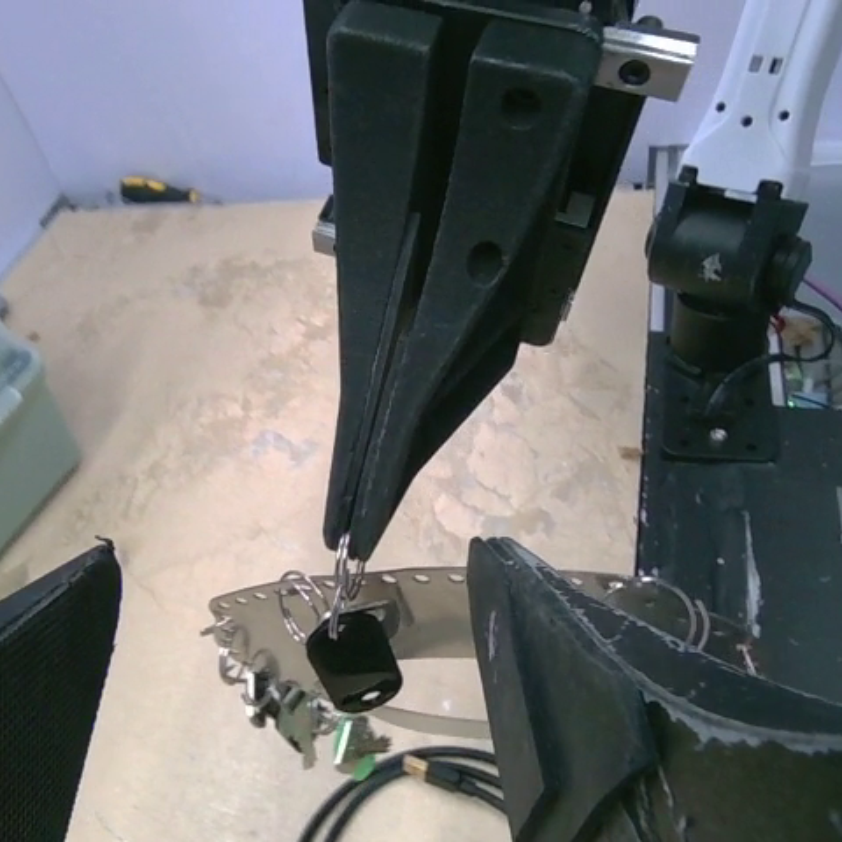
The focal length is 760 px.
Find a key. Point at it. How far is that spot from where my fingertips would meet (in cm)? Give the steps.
Where the fingertips would meet: at (304, 551), depth ≈ 14.8 cm
Key: at (351, 658), depth ≈ 20.8 cm
Forward = object depth - fingertip depth = 20.8 - 14.8 = 6.0 cm
Right of the fingertips ≈ 1.0 cm
Down from the fingertips ≈ 4.0 cm
Total distance = √(forward² + right² + down²) = √(6.0² + 1.0² + 4.0²) = 7.3 cm
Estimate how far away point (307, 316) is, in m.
0.703
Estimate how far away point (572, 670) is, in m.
0.089
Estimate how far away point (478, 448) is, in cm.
55.2
